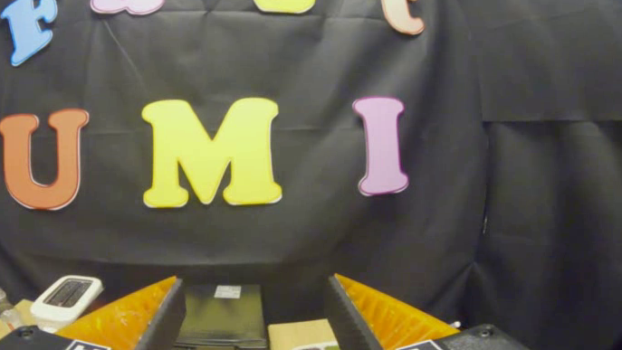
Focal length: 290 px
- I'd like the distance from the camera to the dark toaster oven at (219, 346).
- The dark toaster oven at (219, 346) sits about 34.6 cm away.
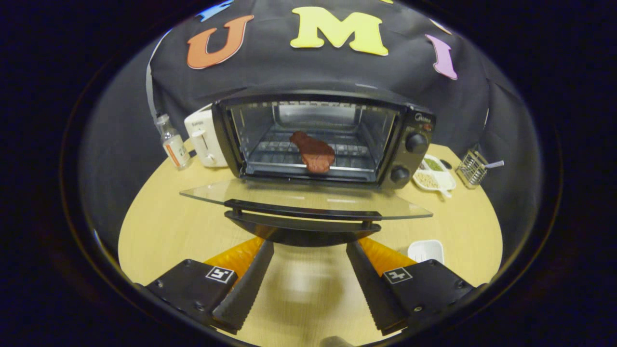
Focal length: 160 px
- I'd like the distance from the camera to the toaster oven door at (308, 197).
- The toaster oven door at (308, 197) sits about 28.8 cm away.
